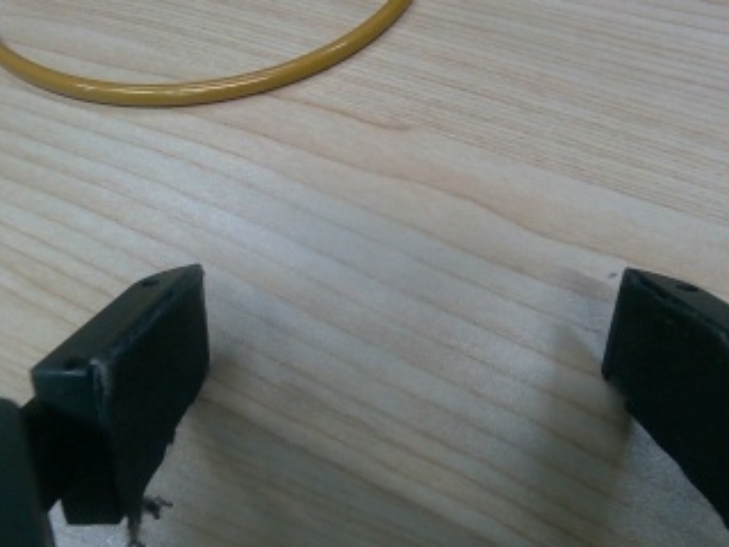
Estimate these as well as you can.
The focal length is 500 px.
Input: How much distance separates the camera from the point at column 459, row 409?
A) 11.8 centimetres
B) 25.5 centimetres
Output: A)
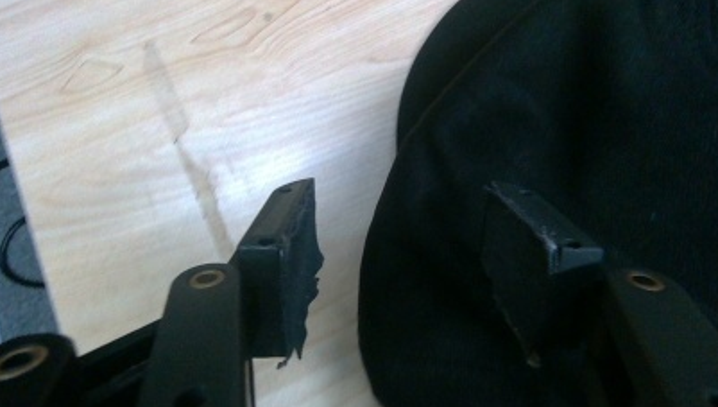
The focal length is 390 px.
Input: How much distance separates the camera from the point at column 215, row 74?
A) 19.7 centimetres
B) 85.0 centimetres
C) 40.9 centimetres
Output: A)
